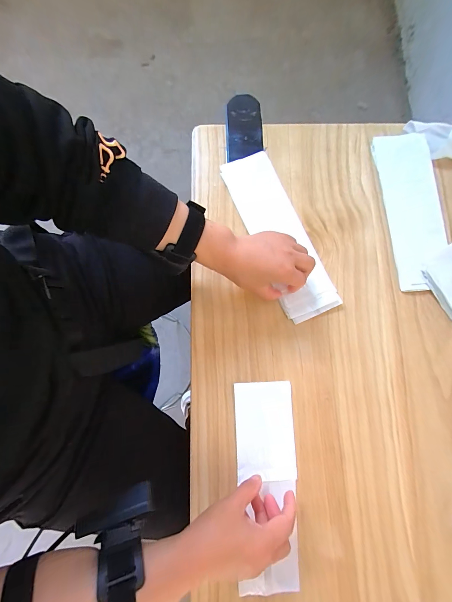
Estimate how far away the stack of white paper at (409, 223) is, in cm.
40.2
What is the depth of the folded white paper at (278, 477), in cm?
34.5
